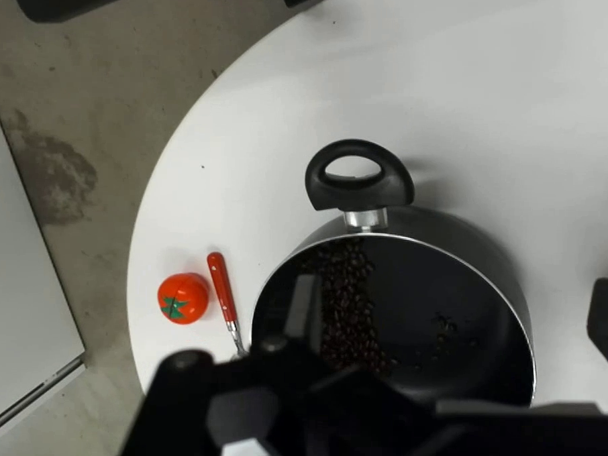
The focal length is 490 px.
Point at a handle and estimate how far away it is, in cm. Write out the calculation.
Pixel: (376, 192)
Endpoints: (305, 175), (410, 175)
Apparent span = 410 - 305 = 105 px
Physical span ≈ 8.0 cm
Distance = focal length * physical span / apparent span = 490 * 8.0 / 105 = 37.3 cm
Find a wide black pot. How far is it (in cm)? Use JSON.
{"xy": [442, 277], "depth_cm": 49.6}
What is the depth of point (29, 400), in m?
1.737
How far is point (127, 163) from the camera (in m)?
1.529
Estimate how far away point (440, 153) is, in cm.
45.3
